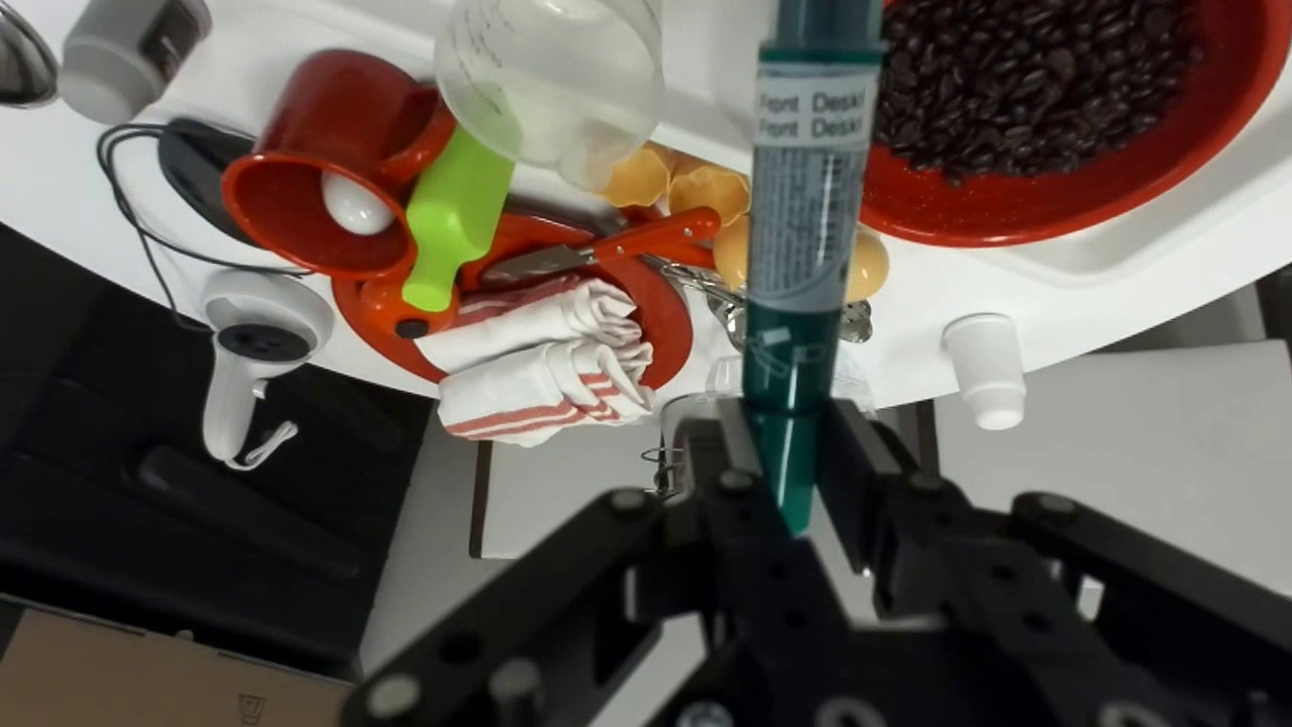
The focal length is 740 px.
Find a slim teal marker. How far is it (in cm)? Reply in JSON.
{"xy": [823, 54], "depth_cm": 12.2}
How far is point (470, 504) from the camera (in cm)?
116.2
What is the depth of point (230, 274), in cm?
52.0
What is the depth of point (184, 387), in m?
0.802
